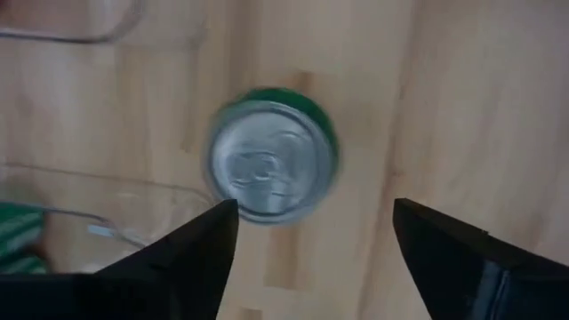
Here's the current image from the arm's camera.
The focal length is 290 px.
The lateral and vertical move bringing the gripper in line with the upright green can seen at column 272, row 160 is 1.6 centimetres to the left and 1.5 centimetres up.
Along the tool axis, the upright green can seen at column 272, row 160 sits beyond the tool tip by 1.8 centimetres.
